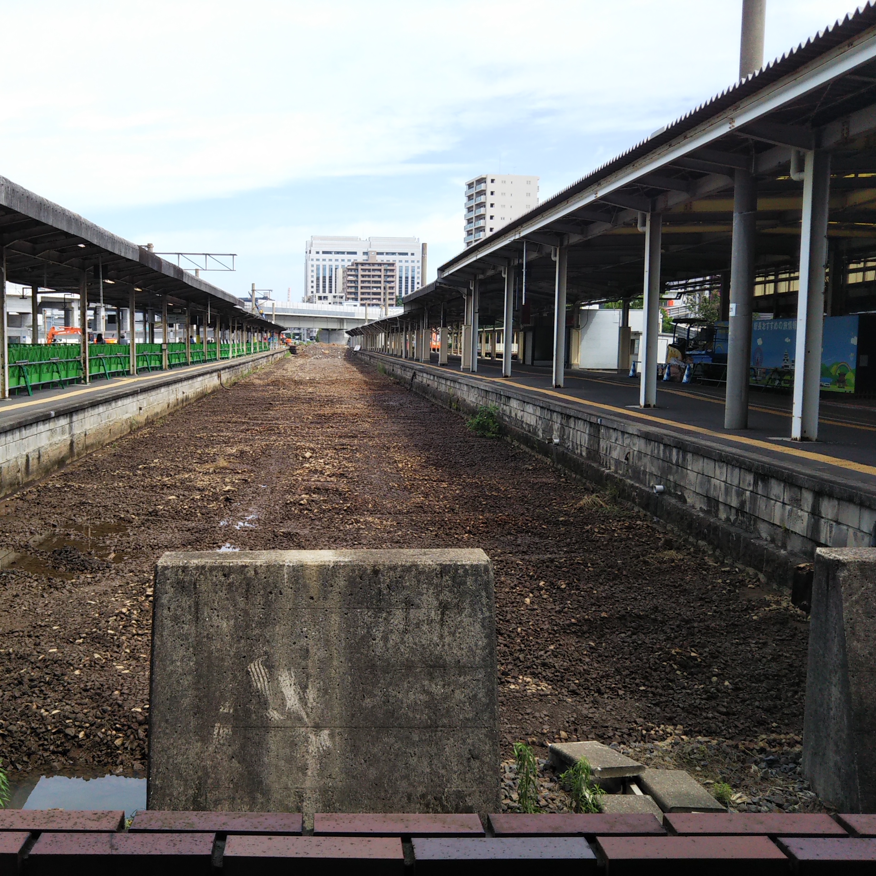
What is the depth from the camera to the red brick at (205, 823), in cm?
127.1
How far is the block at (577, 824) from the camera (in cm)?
127.3
